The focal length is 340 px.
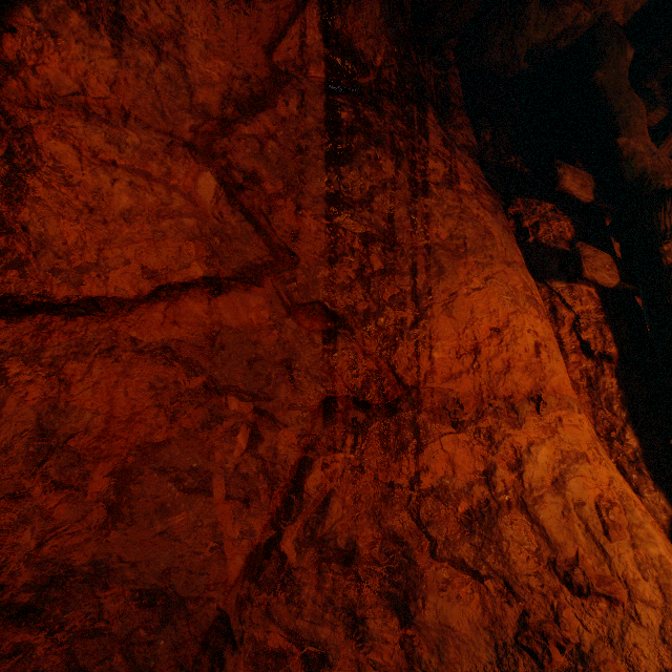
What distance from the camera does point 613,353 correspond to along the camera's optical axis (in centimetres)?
215

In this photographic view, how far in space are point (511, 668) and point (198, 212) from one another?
246cm

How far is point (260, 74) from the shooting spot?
1881 mm

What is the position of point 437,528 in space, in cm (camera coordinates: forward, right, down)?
(161, 49, 92)

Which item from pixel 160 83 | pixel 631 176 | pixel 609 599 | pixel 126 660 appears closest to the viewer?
pixel 126 660

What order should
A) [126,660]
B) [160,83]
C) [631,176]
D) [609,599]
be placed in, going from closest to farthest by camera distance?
[126,660]
[609,599]
[160,83]
[631,176]

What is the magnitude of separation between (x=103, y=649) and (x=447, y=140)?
3478 millimetres

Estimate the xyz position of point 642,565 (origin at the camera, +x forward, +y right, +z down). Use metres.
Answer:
(1.53, 1.39, 1.04)

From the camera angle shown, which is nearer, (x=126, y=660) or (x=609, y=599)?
(x=126, y=660)

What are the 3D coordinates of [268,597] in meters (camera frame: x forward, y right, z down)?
(1.43, -0.29, 1.12)

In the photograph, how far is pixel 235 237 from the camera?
165 cm

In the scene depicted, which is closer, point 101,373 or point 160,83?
point 101,373

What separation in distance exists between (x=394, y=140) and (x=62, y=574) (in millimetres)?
2720

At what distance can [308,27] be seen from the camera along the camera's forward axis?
6.28 ft

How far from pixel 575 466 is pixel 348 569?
4.20 ft

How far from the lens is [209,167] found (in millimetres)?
1698

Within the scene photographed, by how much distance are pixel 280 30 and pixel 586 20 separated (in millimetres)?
2668

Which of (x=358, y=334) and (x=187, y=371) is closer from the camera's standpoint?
(x=187, y=371)

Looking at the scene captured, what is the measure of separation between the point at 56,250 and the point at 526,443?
95.9 inches

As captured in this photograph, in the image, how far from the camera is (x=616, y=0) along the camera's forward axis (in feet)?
8.63

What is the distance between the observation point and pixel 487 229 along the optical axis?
7.42ft

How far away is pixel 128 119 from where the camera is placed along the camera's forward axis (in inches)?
64.2

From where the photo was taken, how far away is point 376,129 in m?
2.08
